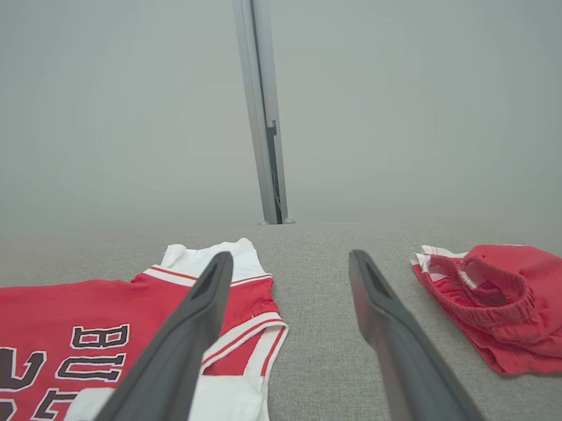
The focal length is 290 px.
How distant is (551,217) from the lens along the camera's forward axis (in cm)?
73.1

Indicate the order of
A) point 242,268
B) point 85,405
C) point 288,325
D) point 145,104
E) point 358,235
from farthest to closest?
1. point 145,104
2. point 358,235
3. point 242,268
4. point 288,325
5. point 85,405

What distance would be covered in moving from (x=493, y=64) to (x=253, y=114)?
1.796 ft

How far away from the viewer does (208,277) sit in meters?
0.092

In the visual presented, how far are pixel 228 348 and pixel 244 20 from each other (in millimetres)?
675

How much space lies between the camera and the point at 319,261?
0.366 meters

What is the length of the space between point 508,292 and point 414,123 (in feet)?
1.812

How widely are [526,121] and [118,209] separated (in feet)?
3.527

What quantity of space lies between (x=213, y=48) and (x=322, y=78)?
0.831 feet

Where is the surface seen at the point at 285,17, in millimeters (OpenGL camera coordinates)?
(11, 414, -646)

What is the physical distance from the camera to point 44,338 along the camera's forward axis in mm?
275

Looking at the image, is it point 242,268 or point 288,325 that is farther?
point 242,268

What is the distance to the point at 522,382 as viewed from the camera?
196 mm

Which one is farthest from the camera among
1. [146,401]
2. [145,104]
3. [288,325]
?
[145,104]

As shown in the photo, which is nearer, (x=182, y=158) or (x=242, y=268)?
(x=242, y=268)

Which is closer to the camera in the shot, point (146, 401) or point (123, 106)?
point (146, 401)

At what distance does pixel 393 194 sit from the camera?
0.752 m

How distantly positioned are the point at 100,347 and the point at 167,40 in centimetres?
66.6

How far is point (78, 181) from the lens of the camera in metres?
0.815

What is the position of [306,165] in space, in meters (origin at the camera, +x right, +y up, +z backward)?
(0.065, 0.115, -0.752)

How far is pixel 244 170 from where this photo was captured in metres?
0.765

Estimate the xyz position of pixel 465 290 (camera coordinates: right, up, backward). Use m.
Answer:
(0.178, -0.077, -0.267)

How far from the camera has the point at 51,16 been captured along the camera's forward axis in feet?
2.210
